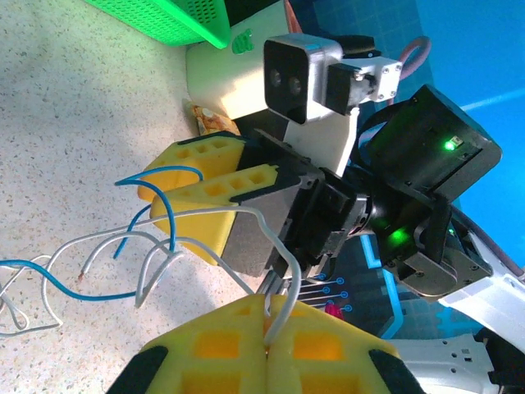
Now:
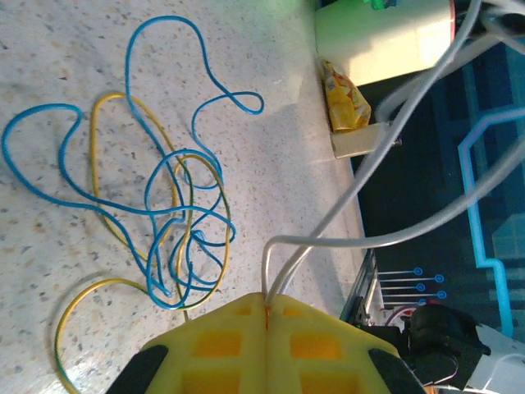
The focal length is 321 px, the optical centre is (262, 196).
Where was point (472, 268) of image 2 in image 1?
[365, 268]
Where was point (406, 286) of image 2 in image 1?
[314, 290]
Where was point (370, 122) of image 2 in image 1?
hidden
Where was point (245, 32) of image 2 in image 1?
[62, 128]
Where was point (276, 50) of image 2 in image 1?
[117, 124]
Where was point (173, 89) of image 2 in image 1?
out of view
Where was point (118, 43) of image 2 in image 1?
out of view
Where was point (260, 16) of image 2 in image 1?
[88, 100]
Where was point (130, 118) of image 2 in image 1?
out of view
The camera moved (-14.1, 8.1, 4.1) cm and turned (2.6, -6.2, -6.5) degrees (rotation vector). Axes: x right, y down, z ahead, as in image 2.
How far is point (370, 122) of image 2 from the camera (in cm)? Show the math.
Same point in image 1: hidden, so can't triangulate
Depth by eye ≈ 68.2 cm
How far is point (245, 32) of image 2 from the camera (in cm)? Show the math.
Same point in image 1: (62, 128)
Lens distortion: small
Without the rotation = (62, 128) rotated by (-2.6, 6.2, 6.5) degrees = (116, 128)
Parallax in x = 116 - 245 = -129 px
Pixels from centre = 116 - 262 = -146 px
Depth = (focal length · move right - pixels from centre · move ahead) / parallax = (321 · (-14.1) - (-146) · 4.1) / (-129) = (-4526.1 - (-598.6)) / (-129) = -3927.5 / (-129) = 30.4 cm
